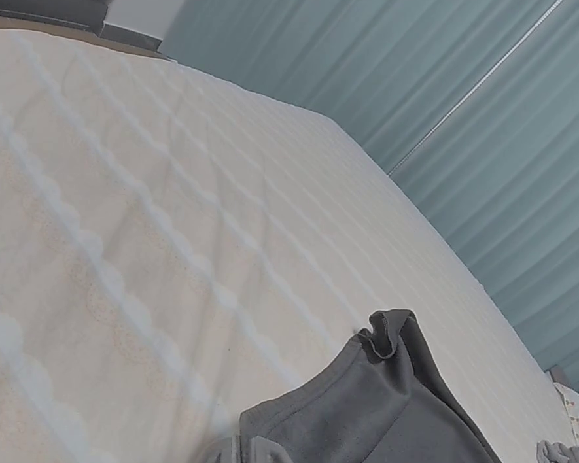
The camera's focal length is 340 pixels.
Estimate how far from the lens the spot at pixel column 193, row 42 is.
195 cm
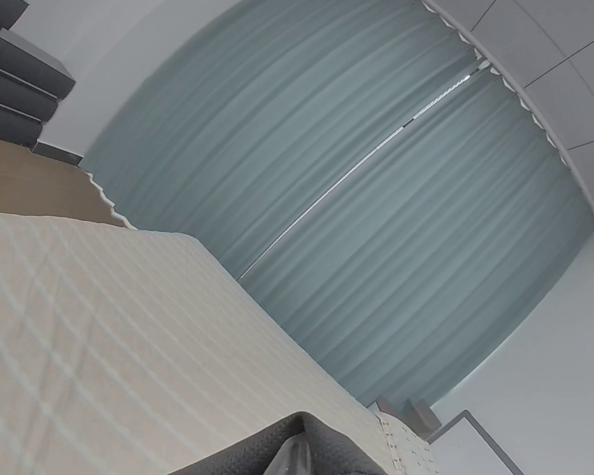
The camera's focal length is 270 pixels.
Estimate how far from the lens the spot at pixel column 485, row 168 is.
170 cm
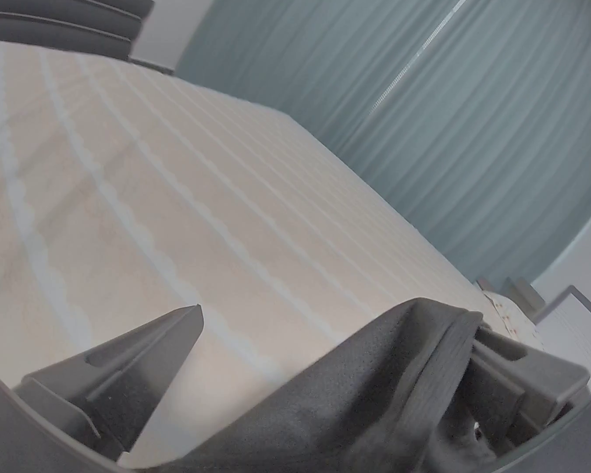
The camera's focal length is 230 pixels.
Estimate how far from the lens the spot at pixel column 429, row 73 is.
98 cm
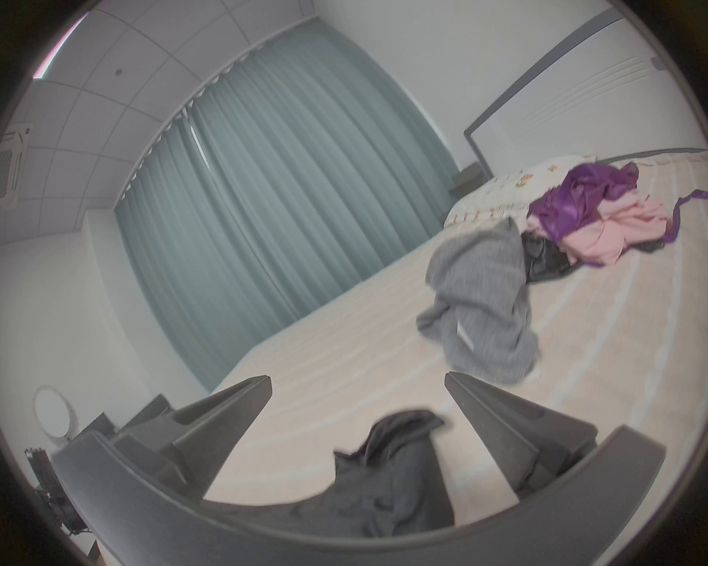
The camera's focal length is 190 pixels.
Estimate how far from the lens the spot at pixel column 256, row 449 is.
24 cm
